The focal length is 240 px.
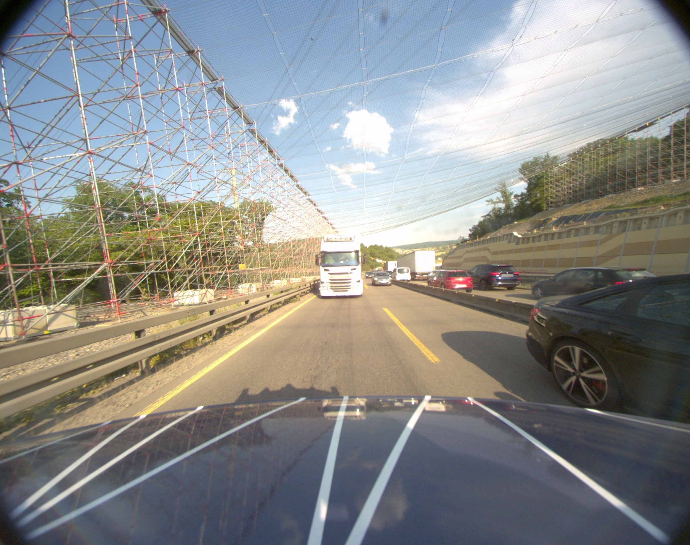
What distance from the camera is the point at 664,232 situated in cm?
4282

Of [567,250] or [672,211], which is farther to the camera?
[567,250]

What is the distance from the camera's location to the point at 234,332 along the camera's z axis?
7176 millimetres

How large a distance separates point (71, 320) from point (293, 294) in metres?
8.15

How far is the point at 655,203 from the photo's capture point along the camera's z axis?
178 ft

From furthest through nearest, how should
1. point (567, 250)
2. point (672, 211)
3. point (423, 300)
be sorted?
point (567, 250) > point (672, 211) > point (423, 300)

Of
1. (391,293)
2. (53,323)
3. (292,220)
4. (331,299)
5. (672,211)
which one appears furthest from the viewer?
(672,211)

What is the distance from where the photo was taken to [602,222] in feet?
182

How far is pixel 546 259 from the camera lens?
225 feet

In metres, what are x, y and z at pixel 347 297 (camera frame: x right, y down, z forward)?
(0.08, 1.41, 15.38)

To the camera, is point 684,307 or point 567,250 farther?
point 567,250

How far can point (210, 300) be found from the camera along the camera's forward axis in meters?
16.0

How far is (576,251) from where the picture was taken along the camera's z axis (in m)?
59.4

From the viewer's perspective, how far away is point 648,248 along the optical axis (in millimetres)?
44847

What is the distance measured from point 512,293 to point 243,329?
14.8 m

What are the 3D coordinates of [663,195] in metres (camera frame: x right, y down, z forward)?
(71.81, -17.95, 54.89)

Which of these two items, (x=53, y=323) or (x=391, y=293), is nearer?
(x=53, y=323)

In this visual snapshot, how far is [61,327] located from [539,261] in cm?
9169

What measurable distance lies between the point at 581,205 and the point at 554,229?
23.1m

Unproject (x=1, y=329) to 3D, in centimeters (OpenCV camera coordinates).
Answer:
(-904, 141, 636)

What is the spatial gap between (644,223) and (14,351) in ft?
254

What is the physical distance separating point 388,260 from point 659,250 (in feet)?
164

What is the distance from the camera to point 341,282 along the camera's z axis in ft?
44.5
